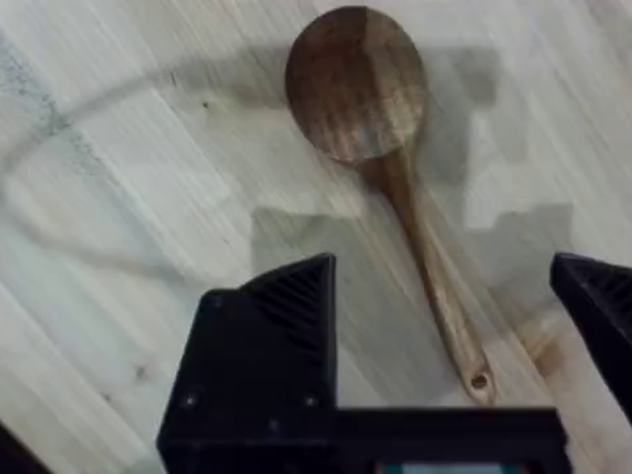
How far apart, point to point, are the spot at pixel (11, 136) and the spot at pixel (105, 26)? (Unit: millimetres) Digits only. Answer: 78
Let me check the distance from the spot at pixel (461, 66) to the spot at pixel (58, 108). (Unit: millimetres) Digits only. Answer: 218
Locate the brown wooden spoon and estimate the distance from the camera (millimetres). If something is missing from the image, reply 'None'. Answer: (379, 158), 267mm
